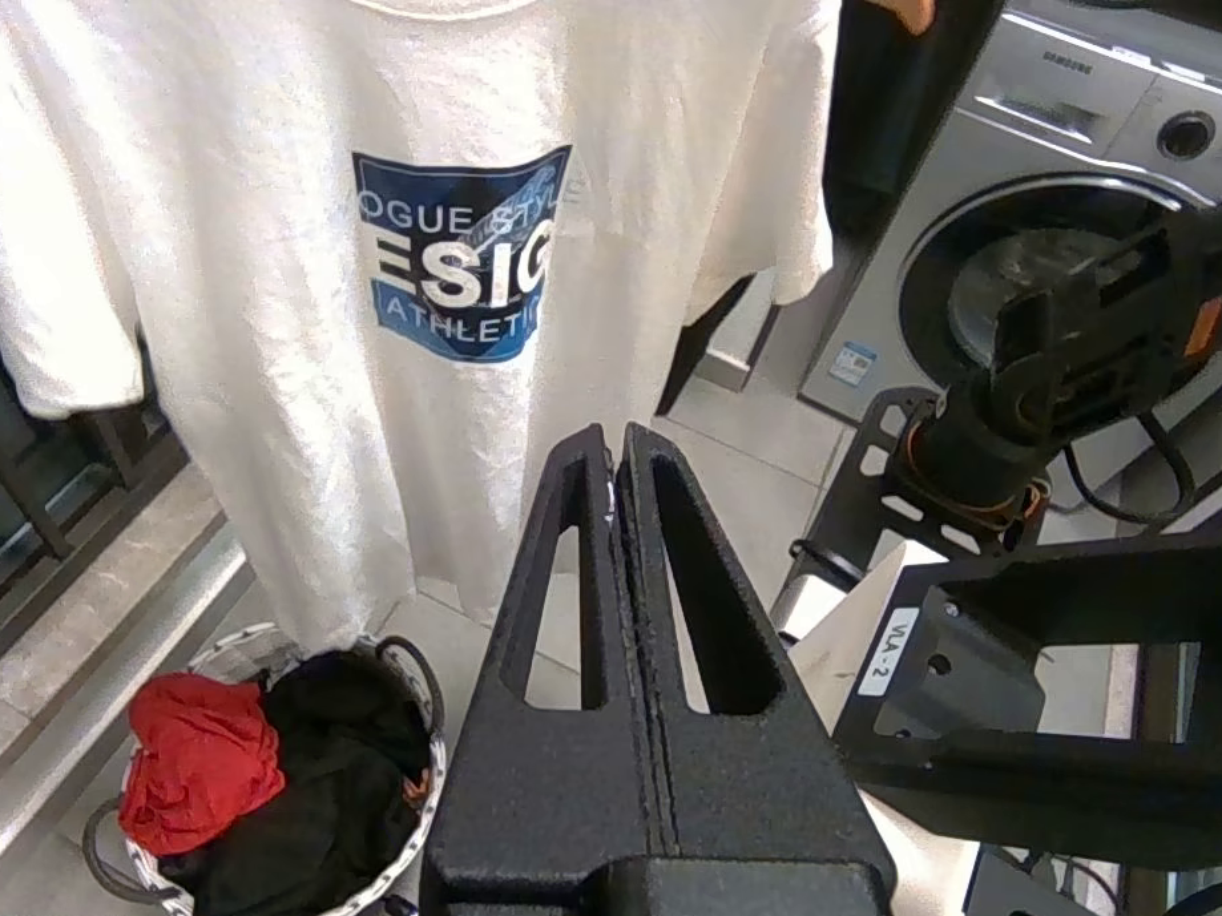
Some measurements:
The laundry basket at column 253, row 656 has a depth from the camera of 43.4 in.
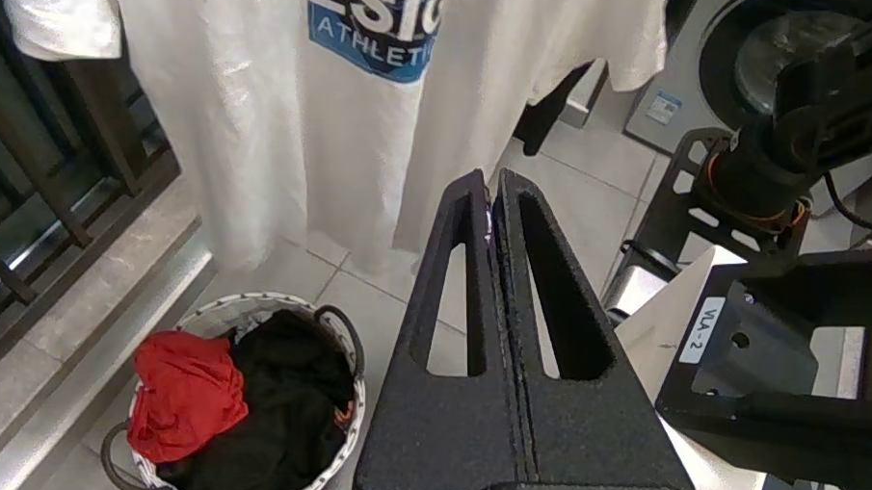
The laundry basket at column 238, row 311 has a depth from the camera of 42.7 in.
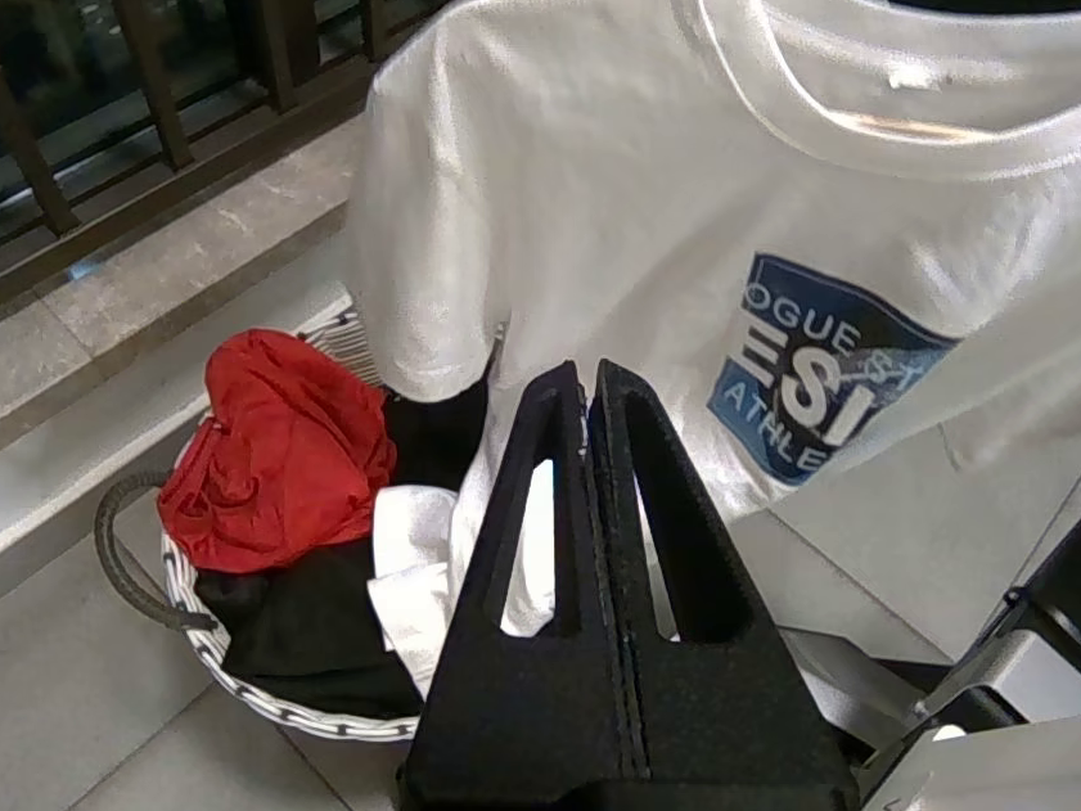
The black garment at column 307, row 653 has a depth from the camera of 27.9 in.
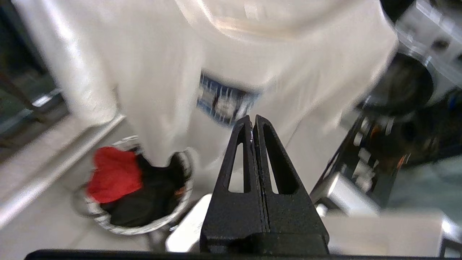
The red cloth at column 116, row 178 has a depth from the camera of 32.0 in.
